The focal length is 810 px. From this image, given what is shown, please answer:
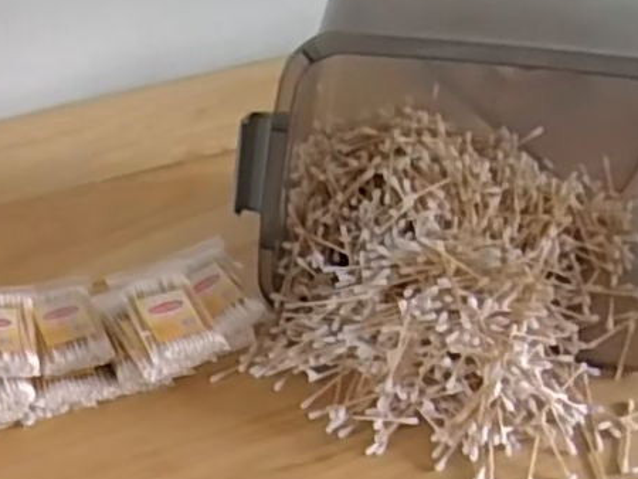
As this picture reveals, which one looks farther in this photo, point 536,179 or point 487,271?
point 536,179

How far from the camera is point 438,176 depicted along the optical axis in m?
0.713

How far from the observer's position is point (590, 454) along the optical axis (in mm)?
651

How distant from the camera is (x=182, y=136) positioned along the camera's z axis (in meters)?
0.871

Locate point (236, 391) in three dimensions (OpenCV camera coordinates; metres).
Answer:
(-0.066, 0.122, 0.638)

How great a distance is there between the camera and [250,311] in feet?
2.089

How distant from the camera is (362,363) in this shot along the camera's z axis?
0.644 meters

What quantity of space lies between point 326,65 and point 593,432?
1.251ft

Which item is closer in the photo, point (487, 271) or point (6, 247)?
point (487, 271)

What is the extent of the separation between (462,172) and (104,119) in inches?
15.66

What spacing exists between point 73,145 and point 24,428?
36.1cm

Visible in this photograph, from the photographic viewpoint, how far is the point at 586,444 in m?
0.655

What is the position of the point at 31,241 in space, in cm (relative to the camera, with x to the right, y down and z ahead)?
(-27.7, 0.1, 75.5)

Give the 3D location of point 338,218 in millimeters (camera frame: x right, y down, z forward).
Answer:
(13, -16, 705)

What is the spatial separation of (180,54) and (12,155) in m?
0.230

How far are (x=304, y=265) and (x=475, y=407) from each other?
17.5cm

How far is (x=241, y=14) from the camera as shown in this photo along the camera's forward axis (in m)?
0.953

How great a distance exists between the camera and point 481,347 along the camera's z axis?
0.630 metres

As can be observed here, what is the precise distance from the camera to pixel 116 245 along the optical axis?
0.750 metres

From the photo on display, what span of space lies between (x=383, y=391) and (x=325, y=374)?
0.162ft
